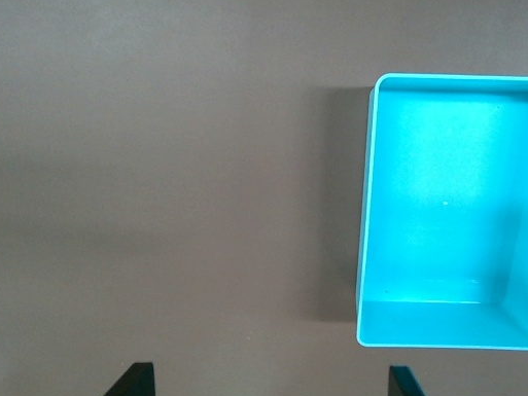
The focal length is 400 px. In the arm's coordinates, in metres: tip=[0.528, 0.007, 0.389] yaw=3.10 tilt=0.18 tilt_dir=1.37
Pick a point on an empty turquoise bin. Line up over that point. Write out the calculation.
Empty turquoise bin: pixel (438, 325)
Where the gripper would land: (299, 189)
Offset right in the picture ≈ 0.184 m
Offset up in the picture ≈ -0.174 m
Picture right, in the arm's axes = (cos(yaw), sin(yaw)) = (cos(3.10), sin(3.10)) = (-0.999, 0.042)
Picture up, in the arm's axes = (-sin(yaw), cos(yaw)) = (-0.042, -0.999)
Move = offset right * picture right + offset up * picture up = 0.184 * (-0.999, 0.042) + (-0.174) * (-0.042, -0.999) = (-0.177, 0.182) m
Target = tip + move = (0.528, 0.007) + (-0.177, 0.182) = (0.351, 0.189) m
Distance to move = sqrt((-0.177)^2 + 0.182^2) = 0.254 m
Lined up to begin with (within 0.02 m)? 0.254 >= 0.02, so no
